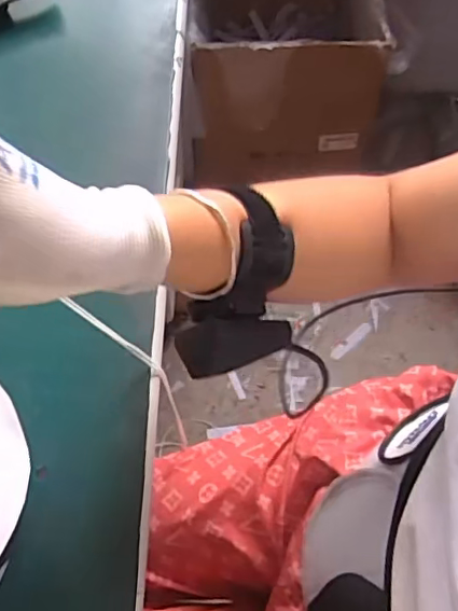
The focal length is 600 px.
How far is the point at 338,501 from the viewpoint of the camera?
0.478 meters

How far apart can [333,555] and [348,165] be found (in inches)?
42.35

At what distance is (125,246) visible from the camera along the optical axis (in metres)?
0.257

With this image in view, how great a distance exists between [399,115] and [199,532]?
52.35 inches

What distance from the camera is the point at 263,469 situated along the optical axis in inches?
22.85

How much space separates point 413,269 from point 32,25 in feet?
1.617

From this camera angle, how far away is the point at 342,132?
1295 mm

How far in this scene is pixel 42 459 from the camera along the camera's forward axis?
39.2cm

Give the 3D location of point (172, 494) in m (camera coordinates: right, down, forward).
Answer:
(-0.057, 0.182, 0.600)

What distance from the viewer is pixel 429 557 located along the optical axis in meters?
0.345

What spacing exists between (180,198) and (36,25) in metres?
0.444

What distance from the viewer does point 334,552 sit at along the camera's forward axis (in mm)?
460

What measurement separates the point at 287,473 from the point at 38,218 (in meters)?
0.414

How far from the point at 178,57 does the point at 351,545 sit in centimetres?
46.5

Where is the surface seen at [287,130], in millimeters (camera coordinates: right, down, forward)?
(116, -365, 1239)

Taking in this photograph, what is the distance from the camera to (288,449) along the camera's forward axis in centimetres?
58.5

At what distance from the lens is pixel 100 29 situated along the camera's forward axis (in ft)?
2.128

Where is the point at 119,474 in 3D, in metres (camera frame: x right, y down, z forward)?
(-0.073, 0.108, 0.394)
